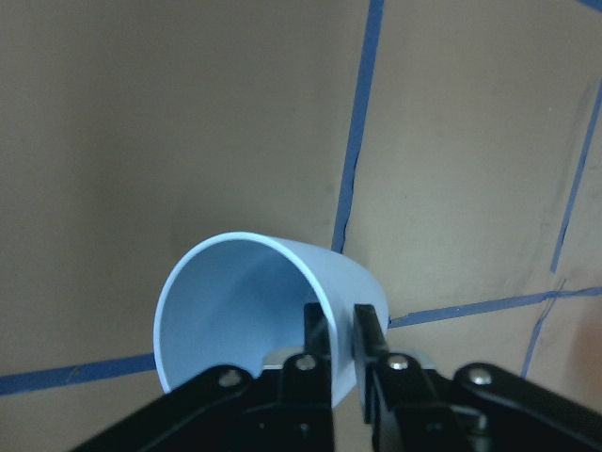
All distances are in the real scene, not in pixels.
How far is point (x=341, y=14) away from point (x=530, y=314)? Tell me briefly.
Answer:
The distance of point (x=341, y=14) from point (x=530, y=314) is about 31.8 centimeters.
How far is point (x=359, y=322) away from point (x=427, y=34)? Tell me briefly.
Answer:
The distance of point (x=359, y=322) from point (x=427, y=34) is about 18.6 centimeters.
How far is point (x=308, y=193) away from point (x=111, y=253)? Tell me briefly.
Answer:
The distance of point (x=308, y=193) from point (x=111, y=253) is about 10.3 centimeters.
Checking: how far is point (x=530, y=314) from my camera right now? Tell me briefly.
Answer:
From the lens, point (x=530, y=314) is about 39.9 centimeters away.
Please tell me the depth of point (x=427, y=34) as seen from the camera. Tell me briefly.
Answer:
Measured from the camera, point (x=427, y=34) is 25.2 centimeters away.
